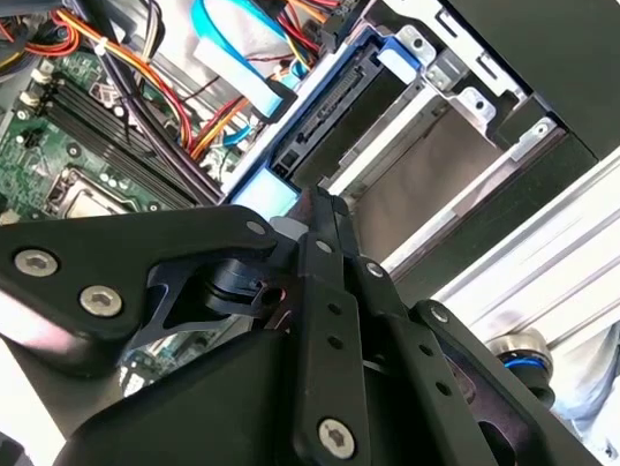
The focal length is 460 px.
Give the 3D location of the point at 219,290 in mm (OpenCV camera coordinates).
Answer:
(-22, 14, 112)

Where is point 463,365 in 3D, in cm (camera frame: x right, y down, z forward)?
(3.6, 3.1, 10.7)

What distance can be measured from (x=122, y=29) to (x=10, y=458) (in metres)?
0.317

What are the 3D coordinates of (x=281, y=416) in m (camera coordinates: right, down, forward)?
(-0.004, 0.029, 0.070)

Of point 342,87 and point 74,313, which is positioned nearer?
point 74,313

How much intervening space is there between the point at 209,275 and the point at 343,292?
33 millimetres

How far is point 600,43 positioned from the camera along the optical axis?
0.164 metres

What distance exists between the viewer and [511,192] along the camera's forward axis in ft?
0.626

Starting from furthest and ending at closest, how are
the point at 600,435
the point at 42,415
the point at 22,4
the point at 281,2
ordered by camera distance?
the point at 600,435 → the point at 22,4 → the point at 281,2 → the point at 42,415

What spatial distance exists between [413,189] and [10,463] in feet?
1.114

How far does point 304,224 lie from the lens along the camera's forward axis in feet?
0.472

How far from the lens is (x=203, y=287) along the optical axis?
4.35 inches

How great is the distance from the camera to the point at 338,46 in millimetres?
164

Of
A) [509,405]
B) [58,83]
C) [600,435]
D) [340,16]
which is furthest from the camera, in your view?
[600,435]

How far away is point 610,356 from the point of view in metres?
0.700

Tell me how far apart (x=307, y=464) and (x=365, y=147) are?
16.2cm

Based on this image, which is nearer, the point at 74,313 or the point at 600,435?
the point at 74,313

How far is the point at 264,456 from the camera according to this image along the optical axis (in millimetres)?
65

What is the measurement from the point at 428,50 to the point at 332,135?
51mm

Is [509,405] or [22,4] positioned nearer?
[509,405]

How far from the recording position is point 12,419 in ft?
0.236

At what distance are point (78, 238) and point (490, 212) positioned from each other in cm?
16.5

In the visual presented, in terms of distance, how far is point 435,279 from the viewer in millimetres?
212
